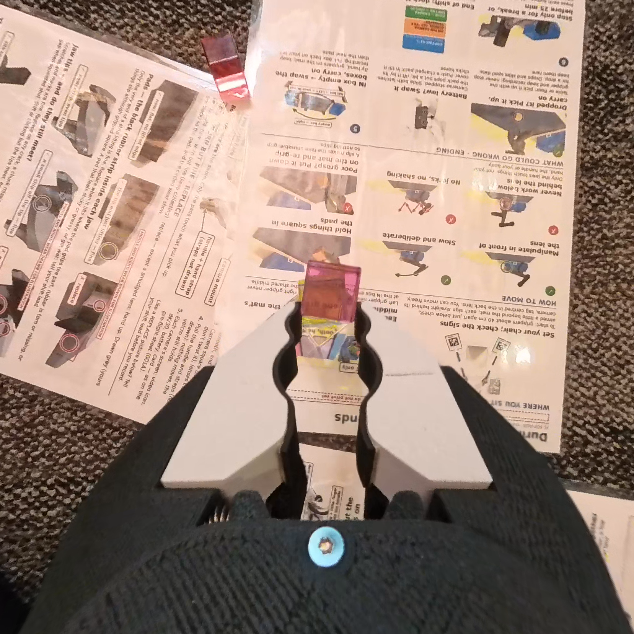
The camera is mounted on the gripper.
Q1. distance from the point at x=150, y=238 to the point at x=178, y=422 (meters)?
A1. 0.228 m

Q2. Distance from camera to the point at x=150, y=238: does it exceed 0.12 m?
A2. Yes

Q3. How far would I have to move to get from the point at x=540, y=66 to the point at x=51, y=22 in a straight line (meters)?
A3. 0.417 m

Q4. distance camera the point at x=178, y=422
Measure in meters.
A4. 0.077 m

